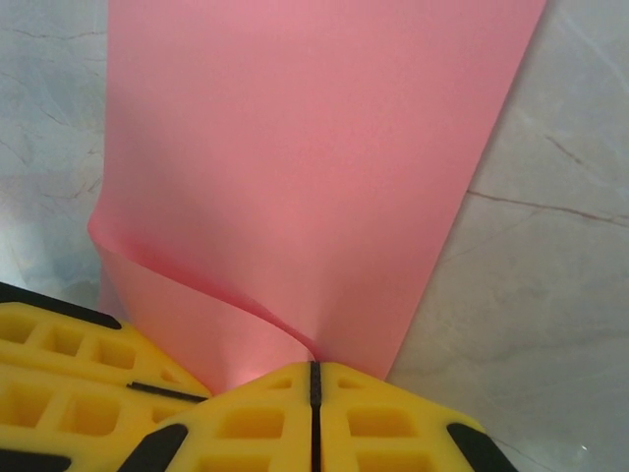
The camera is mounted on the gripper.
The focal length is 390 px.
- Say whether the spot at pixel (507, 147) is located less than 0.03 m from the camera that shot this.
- No.
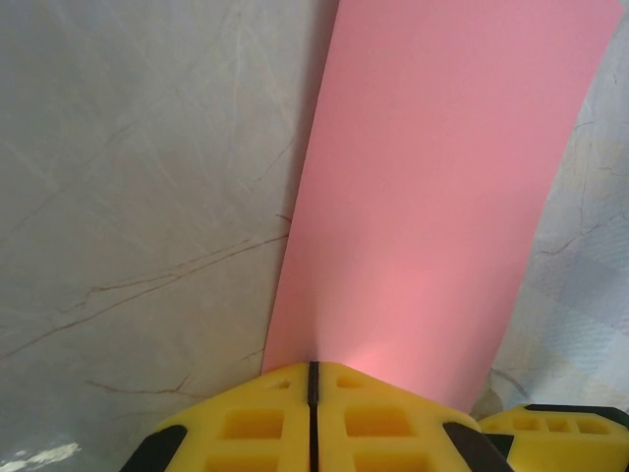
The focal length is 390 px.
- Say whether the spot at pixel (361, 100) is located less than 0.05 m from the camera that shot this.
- No.
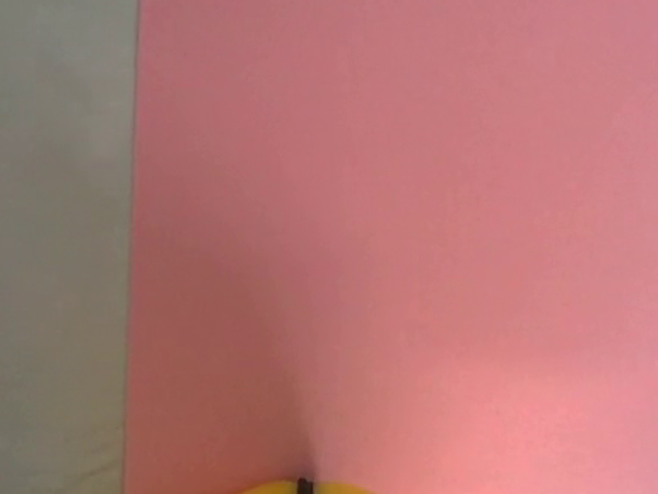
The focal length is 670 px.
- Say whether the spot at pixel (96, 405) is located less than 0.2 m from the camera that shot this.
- Yes.
